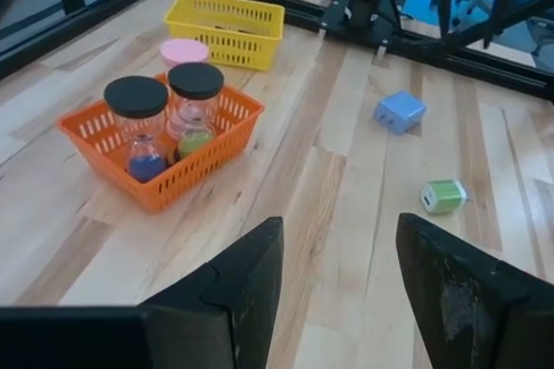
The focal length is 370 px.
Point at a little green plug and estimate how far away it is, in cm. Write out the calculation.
Position in the image: (444, 194)
Endpoints: (420, 196), (466, 196)
Apparent span = 466 - 420 = 46 px
Physical span ≈ 4.6 cm
Distance = focal length × physical span / apparent span = 370 × 4.6 / 46 = 37.0 cm
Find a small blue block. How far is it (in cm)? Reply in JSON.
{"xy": [399, 110], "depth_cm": 47.0}
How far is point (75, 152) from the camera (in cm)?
36.0
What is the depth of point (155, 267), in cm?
29.4
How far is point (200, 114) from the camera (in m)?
0.33
